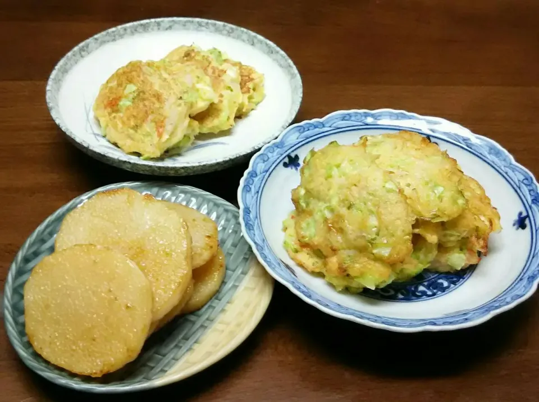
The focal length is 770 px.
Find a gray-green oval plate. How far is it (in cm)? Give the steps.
Pixel: (181, 332)
Edge pixels: (6, 323), (271, 285)
Span in the image = √((271 − 6)² + (323 − 285)²) = 268 px
True span ≈ 17.2 cm
Distance from the camera = focal length × true span ÷ span in the image = 770 × 17.2 ÷ 268 = 49.4 cm
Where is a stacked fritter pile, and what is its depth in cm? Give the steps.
Pixel: (386, 212)
Edge pixels: (285, 220), (494, 209)
Span in the image = √((494 − 285)² + (220 − 209)²) = 209 px
True span ≈ 13.4 cm
Distance from the camera = focal length × true span ÷ span in the image = 770 × 13.4 ÷ 209 = 49.4 cm
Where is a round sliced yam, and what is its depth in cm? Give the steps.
Pixel: (136, 239)
Edge pixels: (84, 203), (191, 277)
Span in the image = √((191 − 84)² + (277 − 203)²) = 130 px
True span ≈ 8.3 cm
Distance from the camera = focal length × true span ÷ span in the image = 770 × 8.3 ÷ 130 = 49.2 cm
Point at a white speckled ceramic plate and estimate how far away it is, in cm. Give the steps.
Pixel: (156, 45)
Edge pixels: (46, 87), (300, 94)
Span in the image = √((300 − 46)² + (94 − 87)²) = 254 px
True span ≈ 21.9 cm
Distance from the camera = focal length × true span ÷ span in the image = 770 × 21.9 ÷ 254 = 66.4 cm
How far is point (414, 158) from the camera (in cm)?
51.1
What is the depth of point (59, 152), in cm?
63.4
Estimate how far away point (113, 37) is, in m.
0.70
